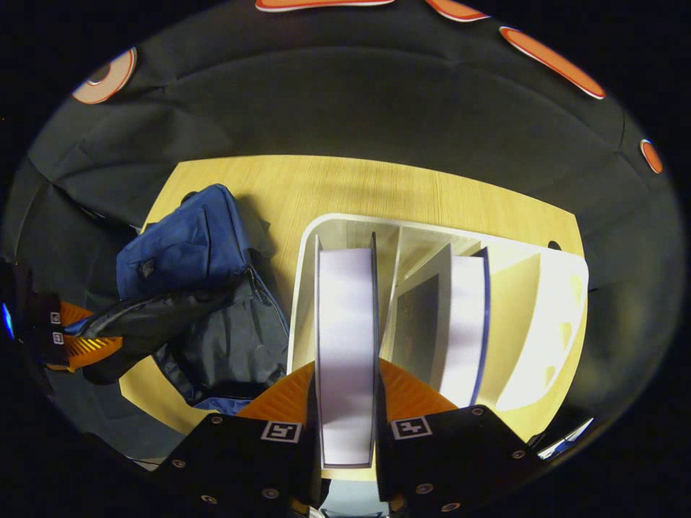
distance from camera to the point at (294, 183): 42.3 cm
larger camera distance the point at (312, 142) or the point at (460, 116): the point at (312, 142)
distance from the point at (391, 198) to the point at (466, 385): 36.5 cm
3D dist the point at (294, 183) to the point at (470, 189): 35.8 cm
